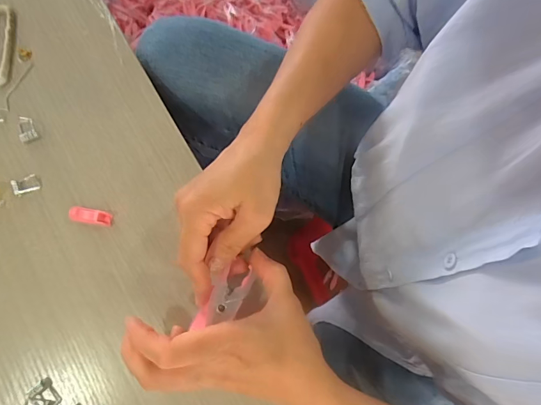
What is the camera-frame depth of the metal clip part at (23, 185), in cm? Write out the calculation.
Opposite edges: (11, 190), (40, 181)
Real span across the view ≈ 2.7 cm
Span in pixels = √((40 - 11)² + (190 - 181)²) = 30 px
Focal length ≈ 370 px
Distance = focal length · real span / span in pixels = 370 · 2.7 / 30 = 33.3 cm
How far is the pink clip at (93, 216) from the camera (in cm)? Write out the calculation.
Opposite edges: (68, 213), (113, 220)
Real span across the view ≈ 3.9 cm
Span in pixels = √((113 - 68)² + (220 - 213)²) = 46 px
Distance = focal length · real span / span in pixels = 370 · 3.9 / 46 = 31.4 cm
